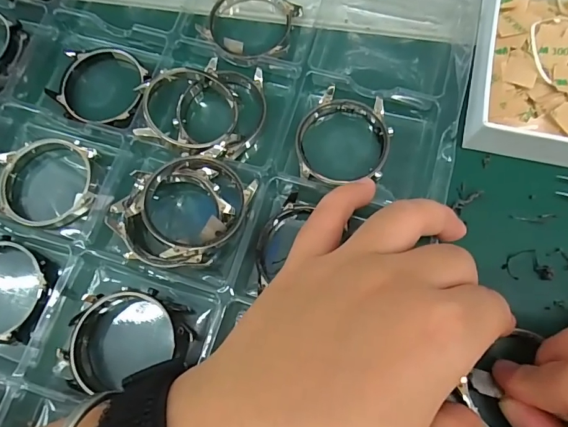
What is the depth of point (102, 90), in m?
0.215
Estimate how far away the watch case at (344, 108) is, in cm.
21.0
